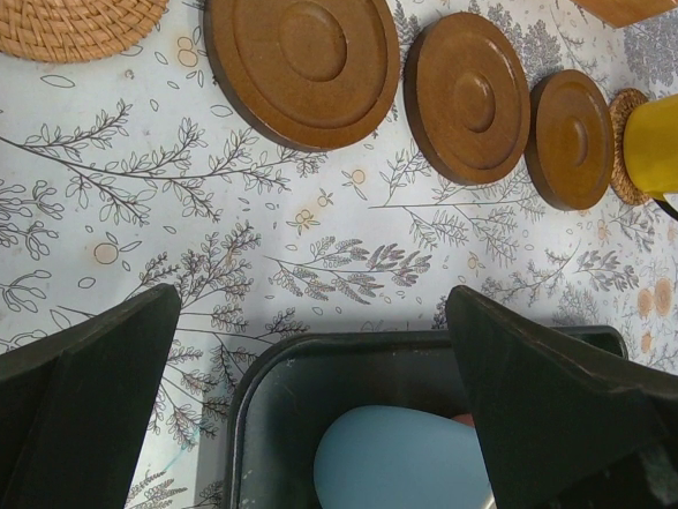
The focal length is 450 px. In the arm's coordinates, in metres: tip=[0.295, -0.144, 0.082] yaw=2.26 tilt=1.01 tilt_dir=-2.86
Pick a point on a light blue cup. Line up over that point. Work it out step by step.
Light blue cup: at (400, 463)
Going straight down, the gripper lands at: (230, 280)
Error right in the picture ≈ 0.050 m
Error up in the picture ≈ -0.073 m
Picture right, in the arm's axes = (cos(yaw), sin(yaw)) = (cos(2.26), sin(2.26)) = (-0.636, 0.772)
Picture up, in the arm's axes = (-sin(yaw), cos(yaw)) = (-0.772, -0.636)
Move = error right × picture right + error up × picture up = 0.050 × (-0.636, 0.772) + (-0.073) × (-0.772, -0.636) = (0.025, 0.085) m
Target = tip + move = (0.295, -0.144) + (0.025, 0.085) = (0.320, -0.059) m
Length of the move = √(0.025² + 0.085²) = 0.089 m
Already lined up (within 0.02 m)? 0.089 ≥ 0.02, so no
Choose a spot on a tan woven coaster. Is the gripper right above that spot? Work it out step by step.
Tan woven coaster: at (623, 146)
Going straight down, the gripper lands at: (230, 280)
Error right in the picture ≈ 0.359 m
Error up in the picture ≈ 0.105 m
Picture right, in the arm's axes = (cos(yaw), sin(yaw)) = (cos(2.26), sin(2.26)) = (-0.636, 0.772)
Picture up, in the arm's axes = (-sin(yaw), cos(yaw)) = (-0.772, -0.636)
Move = error right × picture right + error up × picture up = 0.359 × (-0.636, 0.772) + 0.105 × (-0.772, -0.636) = (-0.309, 0.210) m
Target = tip + move = (0.295, -0.144) + (-0.309, 0.210) = (-0.014, 0.066) m
Length of the move = √((-0.309)² + 0.210²) = 0.374 m
Lined up (within 0.02 m)? 0.374 ≥ 0.02, so no
